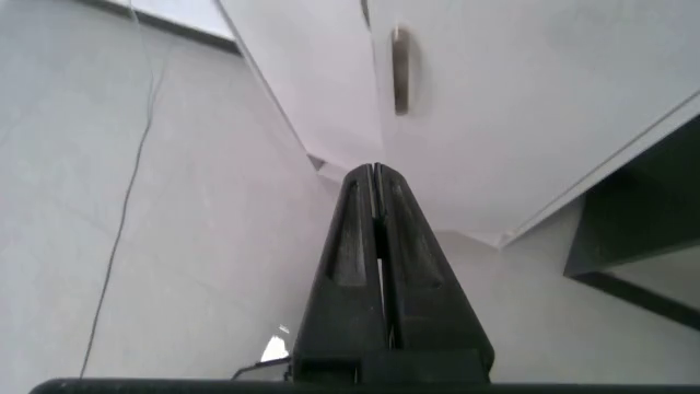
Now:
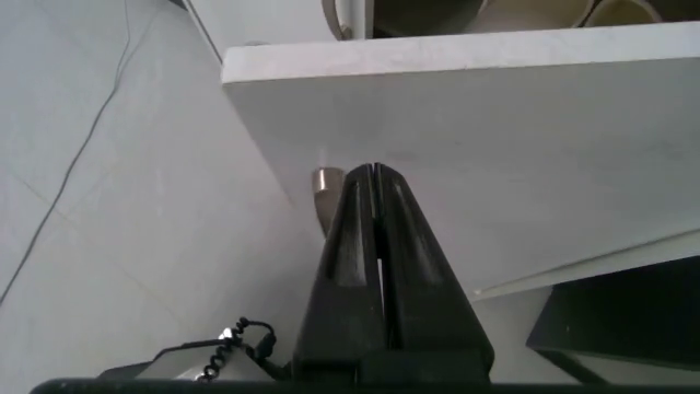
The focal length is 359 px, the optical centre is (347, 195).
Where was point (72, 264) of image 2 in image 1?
[147, 281]
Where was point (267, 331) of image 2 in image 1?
hidden
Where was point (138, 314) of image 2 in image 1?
[213, 313]
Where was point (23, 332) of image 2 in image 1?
[119, 345]
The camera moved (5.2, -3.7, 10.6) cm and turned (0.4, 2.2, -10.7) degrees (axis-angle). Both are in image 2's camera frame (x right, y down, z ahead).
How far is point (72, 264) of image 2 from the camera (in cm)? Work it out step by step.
Same point in image 1: (147, 281)
Lens distortion: small
With the camera's turn undone = (147, 281) rotated by (-0.4, -2.2, 10.7) degrees = (115, 245)
Disparity in x = 115 - 72 = 43 px
Pixels from centre = 115 - 347 = -232 px
Depth = (focal length × move right - pixels from centre × move ahead) / disparity = (359 × 5.2 - (-232) × 10.6) / 43 = (1866.8 - (-2459.2)) / 43 = 4326 / 43 = 100.6 cm
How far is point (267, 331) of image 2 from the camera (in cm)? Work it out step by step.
Same point in image 1: hidden, so can't triangulate
Depth ≈ 90.1 cm
